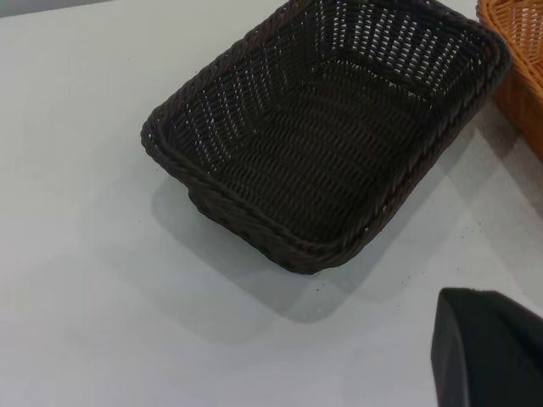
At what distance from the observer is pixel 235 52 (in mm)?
462

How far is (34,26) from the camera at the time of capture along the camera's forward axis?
2.064 ft

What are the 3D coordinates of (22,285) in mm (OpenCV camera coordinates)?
(-212, 63, 438)

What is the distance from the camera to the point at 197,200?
470 millimetres

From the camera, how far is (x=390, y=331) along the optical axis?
419mm

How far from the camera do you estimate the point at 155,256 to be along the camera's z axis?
1.491 feet

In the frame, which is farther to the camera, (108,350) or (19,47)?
(19,47)

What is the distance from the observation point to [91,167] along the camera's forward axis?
508 mm

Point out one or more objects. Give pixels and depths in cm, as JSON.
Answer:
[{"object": "black basket", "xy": [331, 127], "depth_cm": 52.8}]

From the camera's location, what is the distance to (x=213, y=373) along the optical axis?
39.8cm

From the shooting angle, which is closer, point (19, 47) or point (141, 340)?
point (141, 340)

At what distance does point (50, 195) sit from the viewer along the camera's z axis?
19.26 inches

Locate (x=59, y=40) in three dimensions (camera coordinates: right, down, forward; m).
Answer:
(-0.254, -0.199, 0.614)

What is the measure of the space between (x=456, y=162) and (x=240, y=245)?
0.232 meters

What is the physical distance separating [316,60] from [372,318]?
0.292m

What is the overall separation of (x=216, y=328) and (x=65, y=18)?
0.450m

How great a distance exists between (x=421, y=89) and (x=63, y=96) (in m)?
0.380
